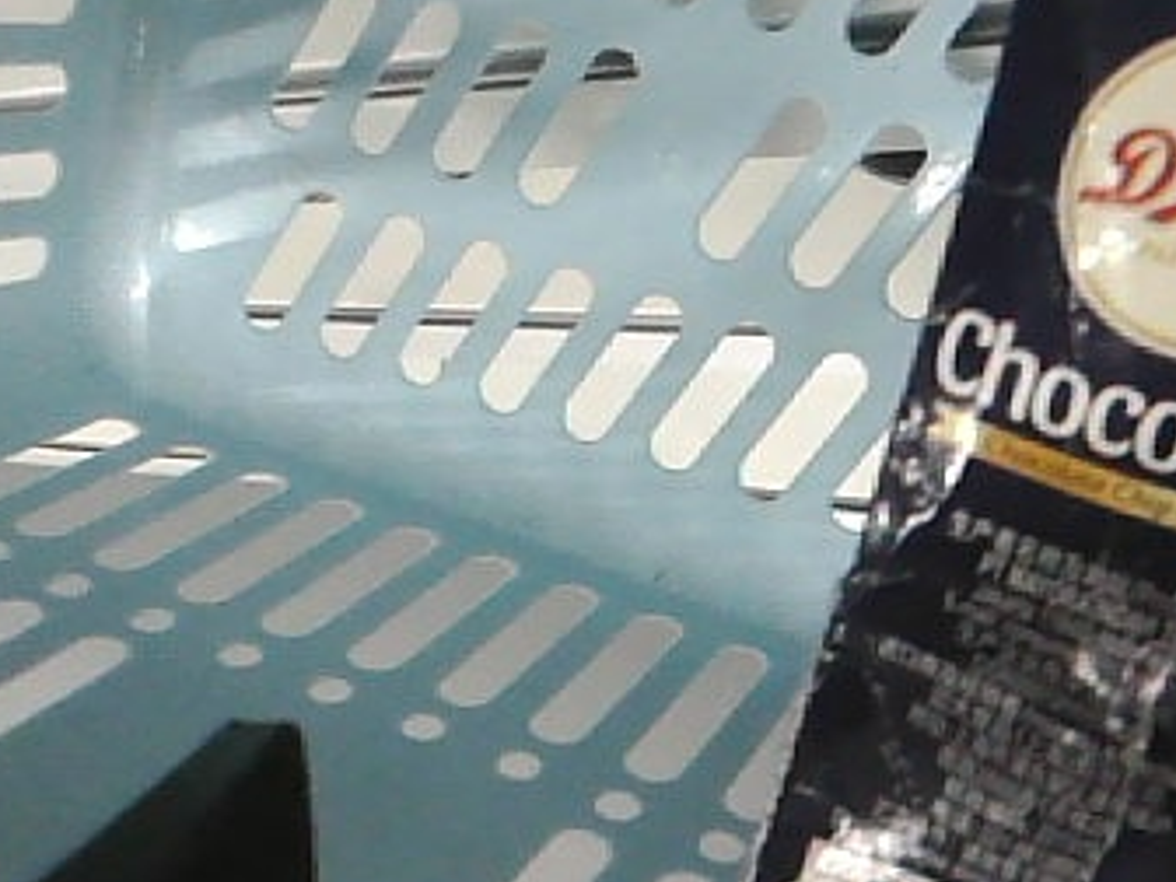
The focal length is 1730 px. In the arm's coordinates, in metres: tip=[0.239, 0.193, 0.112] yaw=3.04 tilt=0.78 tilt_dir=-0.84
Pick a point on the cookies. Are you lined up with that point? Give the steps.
Cookies: pixel (1160, 642)
Going straight down, the gripper lands at: (888, 815)
Offset right in the image ≈ 0.022 m
Offset up in the image ≈ 0.014 m
Image right, in the arm's axes = (cos(yaw), sin(yaw)) = (cos(3.04), sin(3.04)) = (-0.995, 0.101)
Image up, in the arm's axes = (-sin(yaw), cos(yaw)) = (-0.101, -0.995)
Move = offset right × image right + offset up × image up = 0.022 × (-0.995, 0.101) + 0.014 × (-0.101, -0.995) = (-0.023, -0.012) m
New position = tip + move = (0.239, 0.193) + (-0.023, -0.012) = (0.216, 0.181) m
Distance to move = √((-0.023)² + (-0.012)²) = 0.026 m
Lined up (within 0.02 m)? 0.026 ≥ 0.02, so no
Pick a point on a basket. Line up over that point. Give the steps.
Basket: pixel (148, 505)
Going straight down, the gripper lands at: (888, 815)
Offset right in the image ≈ -0.194 m
Offset up in the image ≈ 0.035 m
Image right, in the arm's axes = (cos(yaw), sin(yaw)) = (cos(3.04), sin(3.04)) = (-0.995, 0.101)
Image up, in the arm's axes = (-sin(yaw), cos(yaw)) = (-0.101, -0.995)
Move = offset right × image right + offset up × image up = -0.194 × (-0.995, 0.101) + 0.035 × (-0.101, -0.995) = (0.189, -0.054) m
New position = tip + move = (0.239, 0.193) + (0.189, -0.054) = (0.428, 0.139) m
Distance to move = √(0.189² + (-0.054)²) = 0.197 m
Already lined up (within 0.02 m)? 0.197 ≥ 0.02, so no
